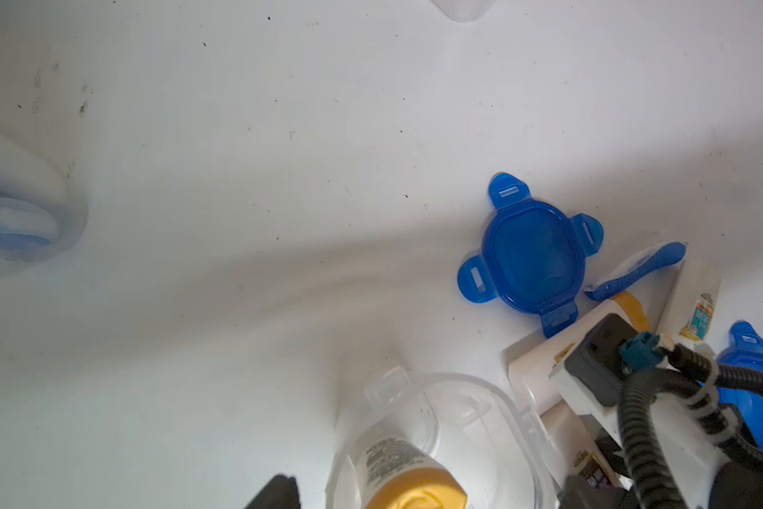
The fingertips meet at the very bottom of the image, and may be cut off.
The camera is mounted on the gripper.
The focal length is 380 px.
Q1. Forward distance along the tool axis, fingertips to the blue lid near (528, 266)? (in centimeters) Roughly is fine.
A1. about 21 centimeters

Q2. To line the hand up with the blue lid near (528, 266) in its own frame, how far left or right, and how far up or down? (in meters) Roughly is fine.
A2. right 0.08 meters and down 0.04 meters

